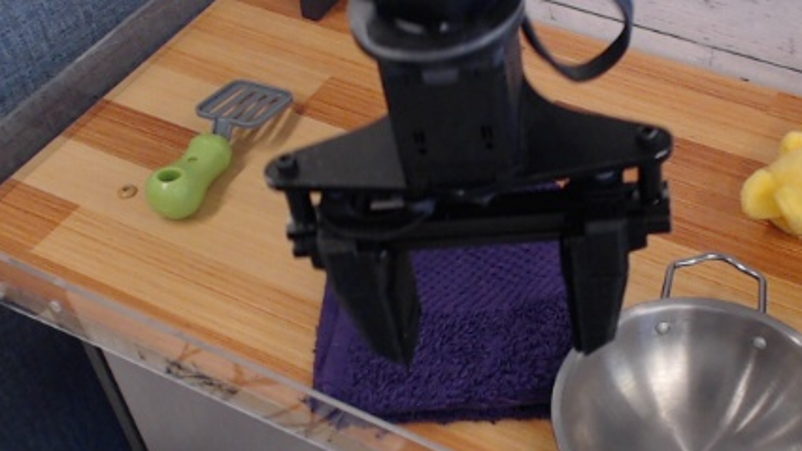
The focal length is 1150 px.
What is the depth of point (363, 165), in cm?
28.8
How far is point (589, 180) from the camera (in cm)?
29.1
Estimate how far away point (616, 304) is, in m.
0.304
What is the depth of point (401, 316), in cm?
32.1
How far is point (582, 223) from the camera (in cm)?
29.0
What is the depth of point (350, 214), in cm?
29.5
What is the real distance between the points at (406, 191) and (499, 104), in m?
0.036
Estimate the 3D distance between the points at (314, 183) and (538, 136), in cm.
5.7
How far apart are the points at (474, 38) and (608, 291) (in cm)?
8.7
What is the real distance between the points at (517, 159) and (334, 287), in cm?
6.3
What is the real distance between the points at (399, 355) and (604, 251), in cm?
7.0
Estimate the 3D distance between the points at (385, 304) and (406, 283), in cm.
2.8
